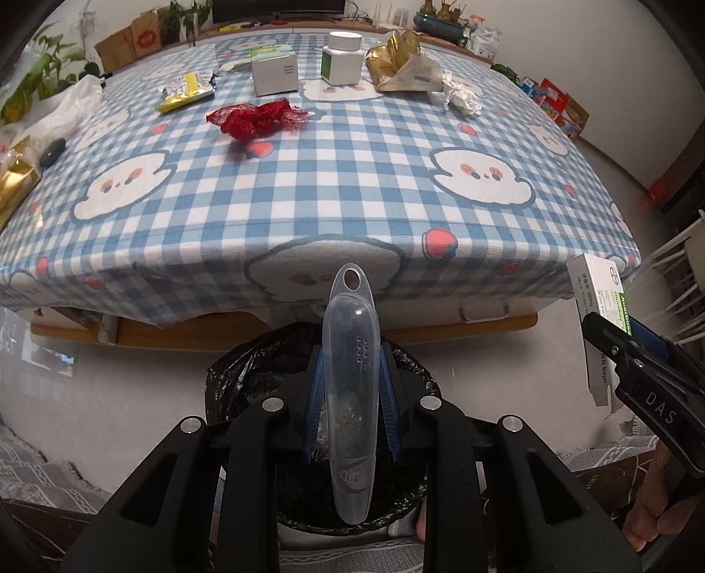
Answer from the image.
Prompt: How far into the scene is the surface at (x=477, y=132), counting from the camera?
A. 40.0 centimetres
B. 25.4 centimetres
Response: B. 25.4 centimetres

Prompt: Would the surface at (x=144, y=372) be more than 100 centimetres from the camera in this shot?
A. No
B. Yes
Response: A. No

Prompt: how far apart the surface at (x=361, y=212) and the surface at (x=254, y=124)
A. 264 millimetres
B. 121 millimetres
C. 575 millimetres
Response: B. 121 millimetres

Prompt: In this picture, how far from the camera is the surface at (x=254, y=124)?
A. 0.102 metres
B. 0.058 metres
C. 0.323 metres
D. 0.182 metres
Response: D. 0.182 metres

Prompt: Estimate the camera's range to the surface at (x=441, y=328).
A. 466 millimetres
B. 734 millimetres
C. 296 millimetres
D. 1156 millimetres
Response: A. 466 millimetres

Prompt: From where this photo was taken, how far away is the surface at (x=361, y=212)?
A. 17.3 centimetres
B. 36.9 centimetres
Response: A. 17.3 centimetres

